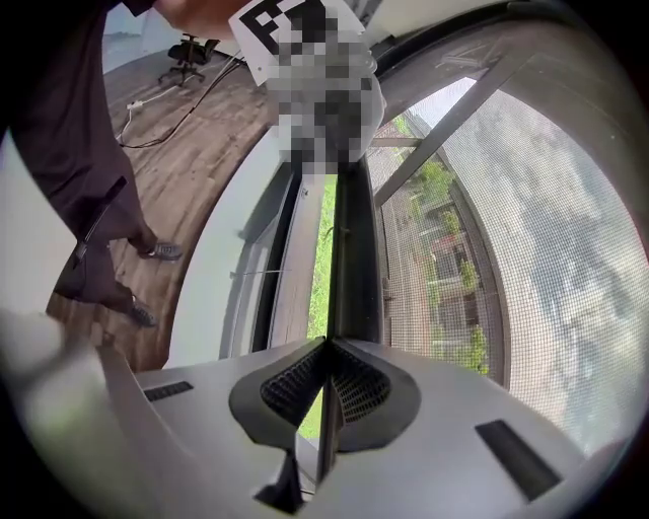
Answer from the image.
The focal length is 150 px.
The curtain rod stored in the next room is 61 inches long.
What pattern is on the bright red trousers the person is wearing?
The trousers are dark, not bright red.
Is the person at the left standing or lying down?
Standing
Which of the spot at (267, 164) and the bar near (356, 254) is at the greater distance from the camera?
the spot at (267, 164)
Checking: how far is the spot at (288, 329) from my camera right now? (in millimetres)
about 289mm
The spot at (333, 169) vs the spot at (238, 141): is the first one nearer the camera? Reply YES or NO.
YES
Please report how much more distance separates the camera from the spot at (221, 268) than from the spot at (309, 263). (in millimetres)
about 531mm
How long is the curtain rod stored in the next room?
The curtain rod is 61 inches long.
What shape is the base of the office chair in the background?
The chair's base is star-shaped, with legs spreading out from the centre.
